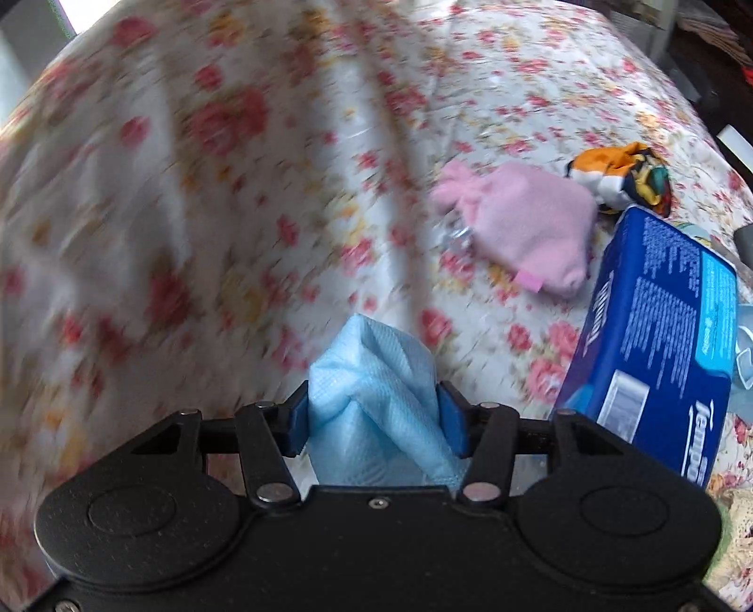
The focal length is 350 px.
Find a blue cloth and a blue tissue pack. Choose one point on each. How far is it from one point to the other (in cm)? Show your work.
Blue cloth: at (375, 432), depth ≈ 11.7 cm
Blue tissue pack: at (649, 373), depth ≈ 11.9 cm
Offset across the image ≈ 12.0 cm
Depth offset = 11.9 − 11.7 = 0.2 cm
Straight-line distance = √(offset across the image² + depth offset²) = √(12.0² + 0.2²) = 12.0 cm
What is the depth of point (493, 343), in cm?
19.3
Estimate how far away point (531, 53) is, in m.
0.324
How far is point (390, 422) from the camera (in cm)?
11.6
